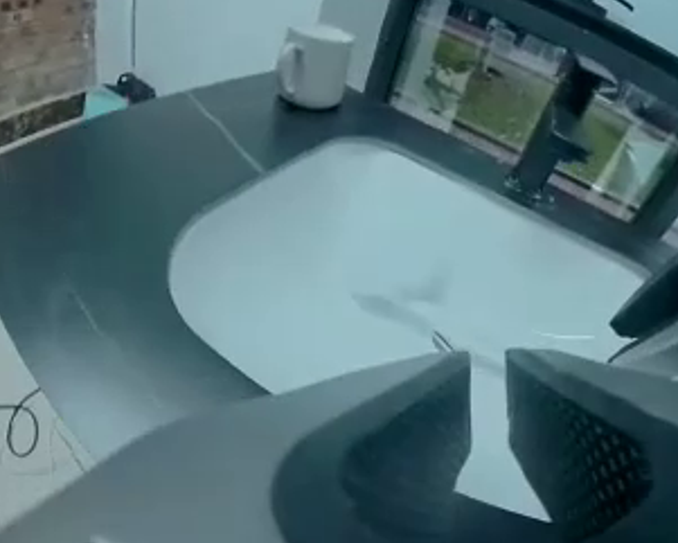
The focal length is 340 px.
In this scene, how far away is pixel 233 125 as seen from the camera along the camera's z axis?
46.4cm

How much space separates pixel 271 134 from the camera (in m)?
0.464

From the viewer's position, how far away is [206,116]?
0.466m

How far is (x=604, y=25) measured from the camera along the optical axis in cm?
59.2

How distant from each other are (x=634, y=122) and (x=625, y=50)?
27.7cm

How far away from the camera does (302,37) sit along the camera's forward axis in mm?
452

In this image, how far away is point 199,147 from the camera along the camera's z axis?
1.376 feet

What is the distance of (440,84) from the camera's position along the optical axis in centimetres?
108.6

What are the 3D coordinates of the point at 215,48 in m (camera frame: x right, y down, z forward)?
(-0.493, -0.727, 1.097)

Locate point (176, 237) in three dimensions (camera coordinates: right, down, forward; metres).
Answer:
(-0.151, -0.026, 0.334)

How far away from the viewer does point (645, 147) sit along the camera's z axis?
75.6 centimetres

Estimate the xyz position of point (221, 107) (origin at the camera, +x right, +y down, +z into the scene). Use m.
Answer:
(-0.186, -0.227, 0.491)

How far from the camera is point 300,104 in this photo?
52.2 cm

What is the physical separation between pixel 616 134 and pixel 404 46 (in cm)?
84.8
